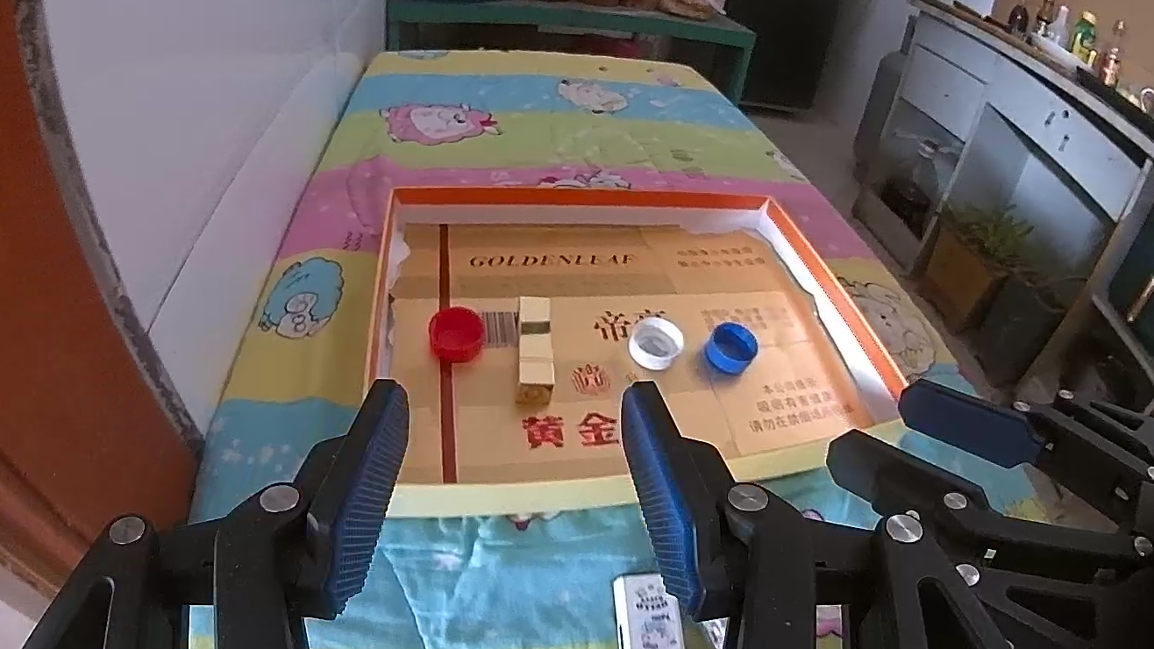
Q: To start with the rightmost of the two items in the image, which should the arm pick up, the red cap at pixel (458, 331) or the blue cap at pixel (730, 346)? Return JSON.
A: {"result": "the blue cap"}
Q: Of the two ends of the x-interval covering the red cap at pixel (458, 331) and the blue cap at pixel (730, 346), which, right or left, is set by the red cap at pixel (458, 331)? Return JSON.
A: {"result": "left"}
